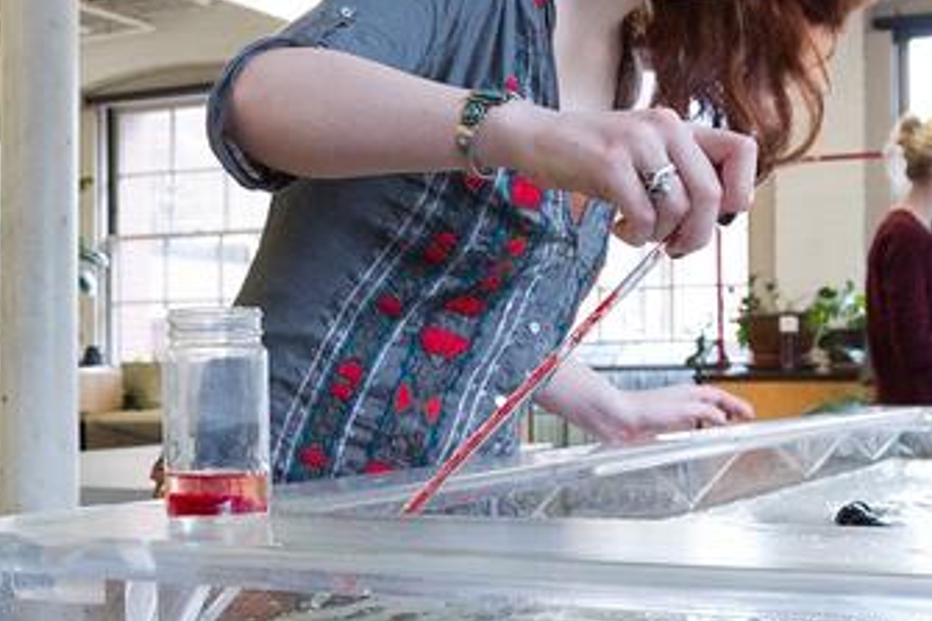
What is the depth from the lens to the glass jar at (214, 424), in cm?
81.6
